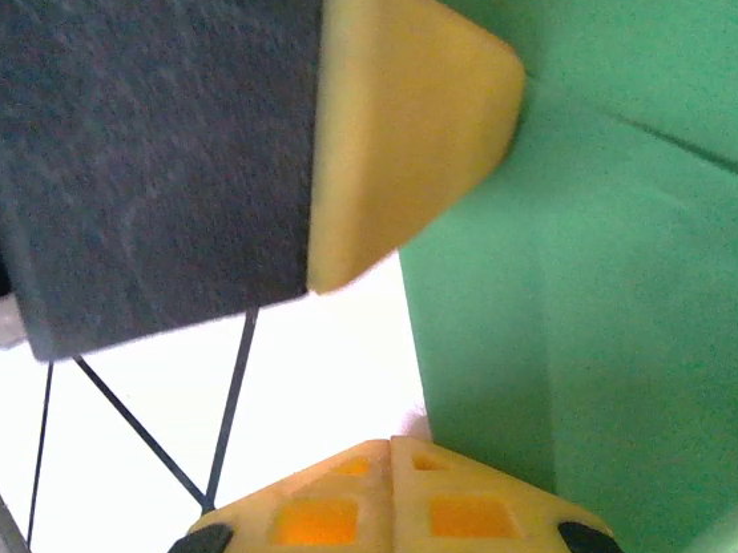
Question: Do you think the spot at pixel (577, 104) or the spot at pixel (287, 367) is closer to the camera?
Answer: spot at pixel (577, 104)

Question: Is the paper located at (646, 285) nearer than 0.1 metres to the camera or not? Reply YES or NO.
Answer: YES

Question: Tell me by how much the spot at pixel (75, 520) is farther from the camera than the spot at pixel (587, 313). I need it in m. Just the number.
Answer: 0.115

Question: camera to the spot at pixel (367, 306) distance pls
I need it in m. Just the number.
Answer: 0.099

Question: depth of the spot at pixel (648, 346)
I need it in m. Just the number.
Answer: 0.069

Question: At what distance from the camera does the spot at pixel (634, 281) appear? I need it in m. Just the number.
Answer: 0.070

